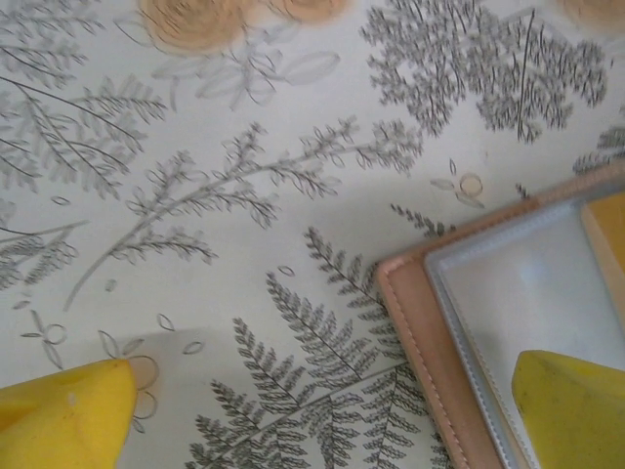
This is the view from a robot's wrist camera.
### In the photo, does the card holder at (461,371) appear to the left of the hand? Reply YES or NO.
NO.

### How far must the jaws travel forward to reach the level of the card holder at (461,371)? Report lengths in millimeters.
About 21 mm.

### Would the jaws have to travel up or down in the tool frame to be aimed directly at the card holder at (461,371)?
Down.

